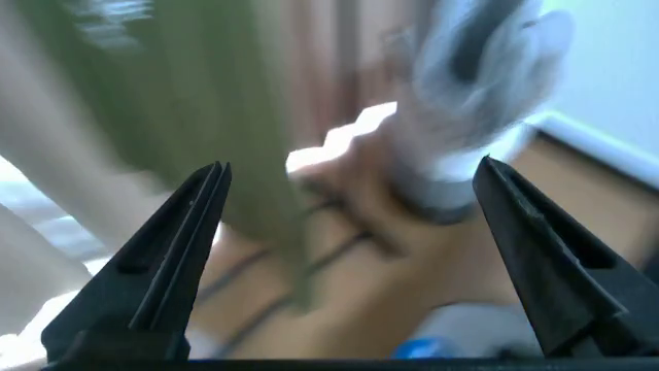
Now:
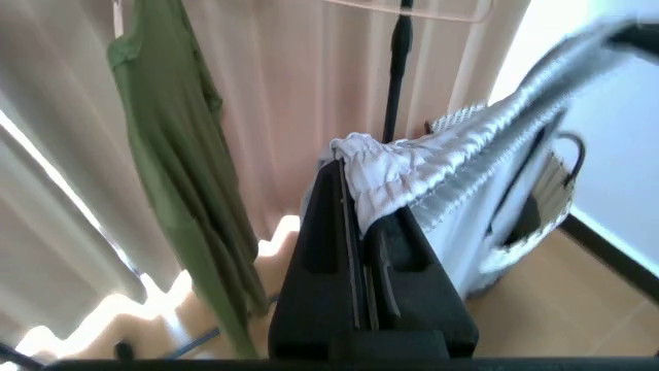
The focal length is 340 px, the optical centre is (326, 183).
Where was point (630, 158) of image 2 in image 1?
[595, 50]
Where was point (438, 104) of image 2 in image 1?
[394, 23]
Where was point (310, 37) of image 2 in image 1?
out of view
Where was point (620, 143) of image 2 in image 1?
[583, 37]
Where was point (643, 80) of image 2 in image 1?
out of view
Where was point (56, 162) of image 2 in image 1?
out of view
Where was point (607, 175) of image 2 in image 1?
[573, 75]
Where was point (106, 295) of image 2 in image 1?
[59, 284]
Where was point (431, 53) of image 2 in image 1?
out of view
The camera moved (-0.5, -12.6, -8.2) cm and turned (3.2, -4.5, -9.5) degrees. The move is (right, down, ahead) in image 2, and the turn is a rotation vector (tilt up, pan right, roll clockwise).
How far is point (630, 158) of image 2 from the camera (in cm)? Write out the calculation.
In image 1: (595, 50)
Lens distortion: small
With the camera's turn undone = (595, 50) rotated by (-3.2, 4.5, 9.5) degrees = (654, 113)
Shift in y = 113 - 158 = -45 px
Pixels from centre = 113 - 183 = -70 px
Depth = (focal length * move down - pixels from centre * move ahead) / shift = (340 * (-12.6) - (-70) * (-8.2)) / (-45) = (-4284 - 574) / (-45) = -4858 / (-45) = 108.0 cm
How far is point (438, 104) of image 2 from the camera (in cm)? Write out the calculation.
In image 1: (394, 23)
Lens distortion: small
With the camera's turn undone = (394, 23) rotated by (-3.2, 4.5, 9.5) degrees = (444, 58)
Shift in y = 58 - 104 = -46 px
Pixels from centre = 58 - 183 = -125 px
Depth = (focal length * move down - pixels from centre * move ahead) / shift = (340 * (-12.6) - (-125) * (-8.2)) / (-46) = (-4284 - 1025) / (-46) = -5309 / (-46) = 115.4 cm
